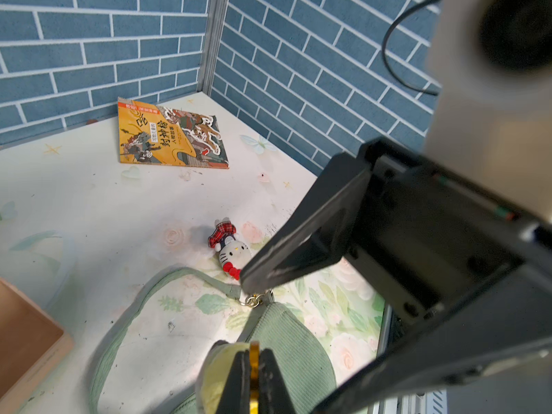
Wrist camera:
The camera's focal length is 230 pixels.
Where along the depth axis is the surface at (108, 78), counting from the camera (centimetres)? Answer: Approx. 47.8 cm
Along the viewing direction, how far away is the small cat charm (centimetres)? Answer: Approx. 38.3 cm
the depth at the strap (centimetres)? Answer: Approx. 26.7 cm
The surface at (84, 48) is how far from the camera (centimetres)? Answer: Approx. 41.5 cm
